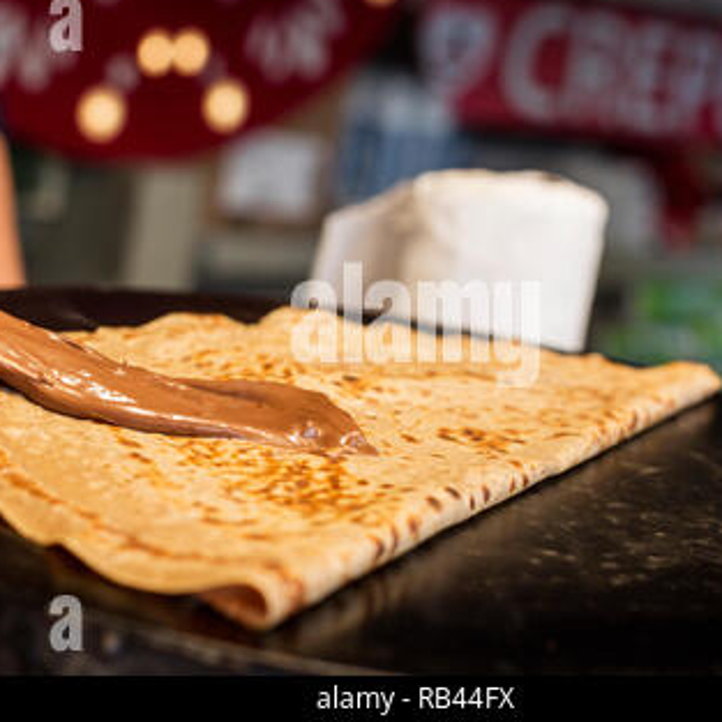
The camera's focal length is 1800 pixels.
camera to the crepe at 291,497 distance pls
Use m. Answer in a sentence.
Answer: From the lens, the crepe at 291,497 is about 0.709 metres away.
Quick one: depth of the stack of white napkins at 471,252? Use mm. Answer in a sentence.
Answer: The stack of white napkins at 471,252 sits 1147 millimetres from the camera.
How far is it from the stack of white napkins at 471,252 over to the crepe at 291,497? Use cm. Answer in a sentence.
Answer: The straight-line distance between the stack of white napkins at 471,252 and the crepe at 291,497 is 46.2 centimetres.
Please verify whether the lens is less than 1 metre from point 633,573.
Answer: Yes.
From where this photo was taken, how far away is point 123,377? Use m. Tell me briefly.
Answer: Point 123,377 has a depth from the camera of 0.755 metres.
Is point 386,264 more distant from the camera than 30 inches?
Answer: Yes.
